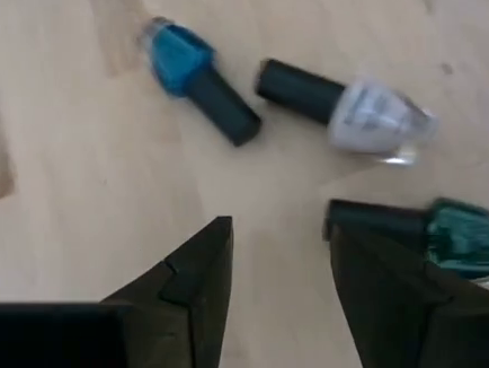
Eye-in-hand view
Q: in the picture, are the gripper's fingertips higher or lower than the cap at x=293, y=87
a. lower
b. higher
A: a
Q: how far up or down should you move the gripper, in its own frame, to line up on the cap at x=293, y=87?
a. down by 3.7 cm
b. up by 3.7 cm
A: b
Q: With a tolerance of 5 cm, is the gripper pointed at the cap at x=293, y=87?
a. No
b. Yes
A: b
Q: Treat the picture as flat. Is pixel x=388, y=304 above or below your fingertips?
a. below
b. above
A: a
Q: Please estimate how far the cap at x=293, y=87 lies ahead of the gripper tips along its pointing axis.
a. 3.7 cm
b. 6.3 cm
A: a
